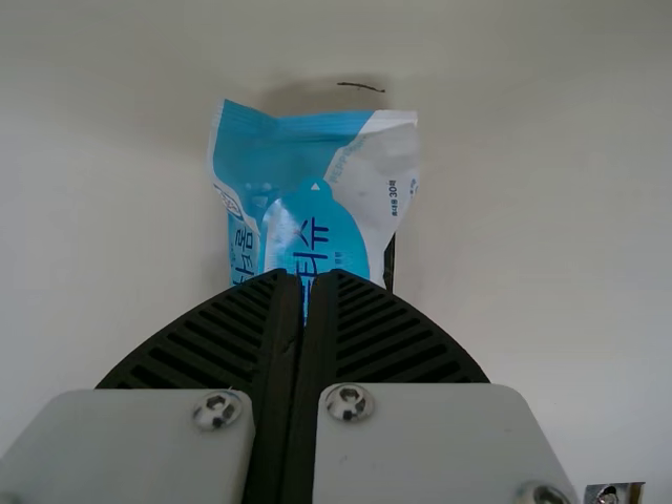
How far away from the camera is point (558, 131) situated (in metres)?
0.199

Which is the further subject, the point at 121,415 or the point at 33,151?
the point at 33,151

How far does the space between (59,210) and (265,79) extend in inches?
4.64

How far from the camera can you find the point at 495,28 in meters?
0.187

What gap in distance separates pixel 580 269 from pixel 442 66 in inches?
5.06

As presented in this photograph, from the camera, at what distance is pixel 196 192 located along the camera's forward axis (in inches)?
7.77

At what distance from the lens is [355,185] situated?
15.4 centimetres

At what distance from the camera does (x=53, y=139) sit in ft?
0.619

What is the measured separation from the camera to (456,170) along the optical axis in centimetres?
20.1

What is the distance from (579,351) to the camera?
22.9cm

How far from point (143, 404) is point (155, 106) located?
16.0 centimetres

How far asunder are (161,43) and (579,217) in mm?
220

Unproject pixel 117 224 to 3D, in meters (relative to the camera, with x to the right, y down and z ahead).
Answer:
(-0.107, -0.010, 0.199)

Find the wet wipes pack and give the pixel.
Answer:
(315, 215)

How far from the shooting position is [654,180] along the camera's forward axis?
8.18 inches

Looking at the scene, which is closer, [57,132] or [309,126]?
[309,126]

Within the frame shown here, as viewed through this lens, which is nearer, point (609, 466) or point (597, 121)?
point (597, 121)

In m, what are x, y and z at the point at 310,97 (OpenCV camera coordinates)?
(-0.012, -0.069, 0.190)
